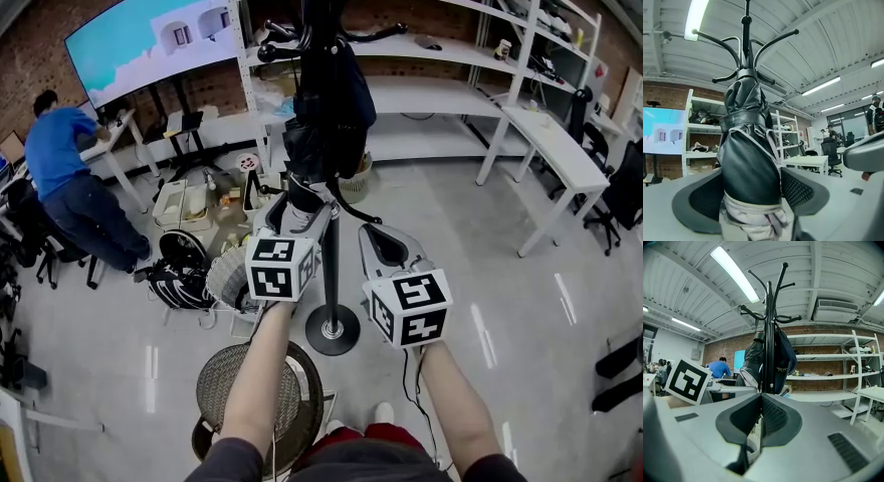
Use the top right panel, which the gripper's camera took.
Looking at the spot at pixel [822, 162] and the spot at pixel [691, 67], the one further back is the spot at pixel [691, 67].
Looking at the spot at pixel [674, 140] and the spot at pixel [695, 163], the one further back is the spot at pixel [695, 163].
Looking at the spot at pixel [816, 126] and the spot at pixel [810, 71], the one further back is the spot at pixel [816, 126].
